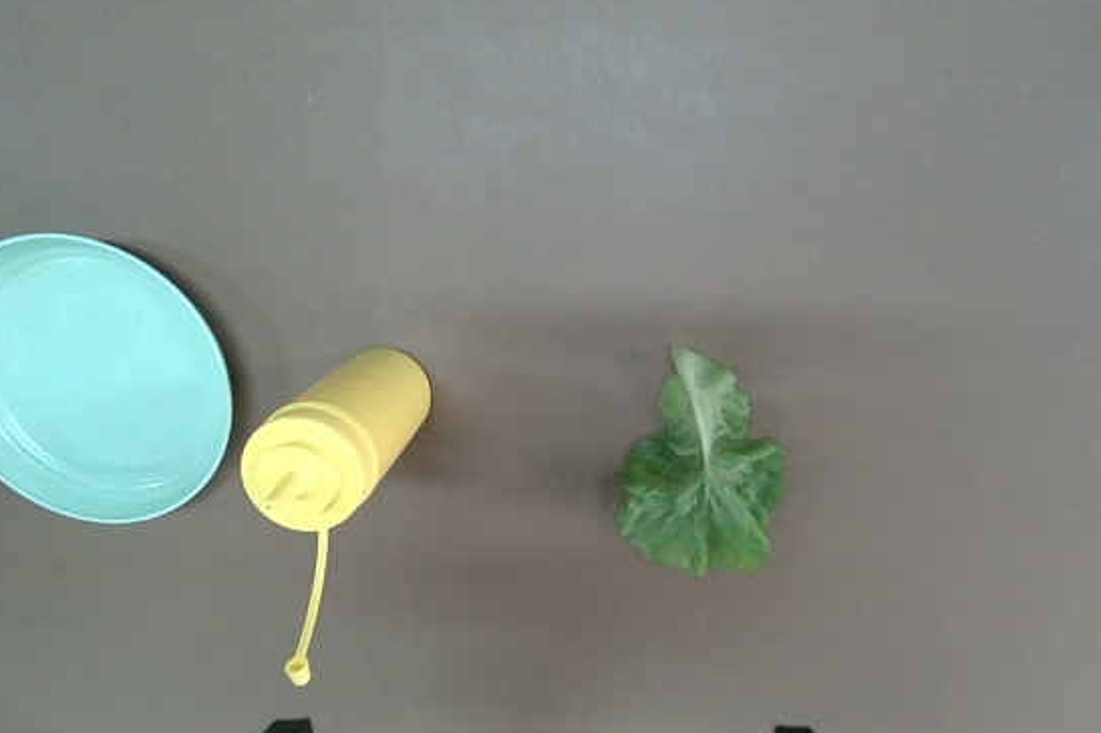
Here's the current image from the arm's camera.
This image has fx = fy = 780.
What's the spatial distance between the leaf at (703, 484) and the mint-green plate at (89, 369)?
433 mm

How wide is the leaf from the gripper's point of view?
109 mm

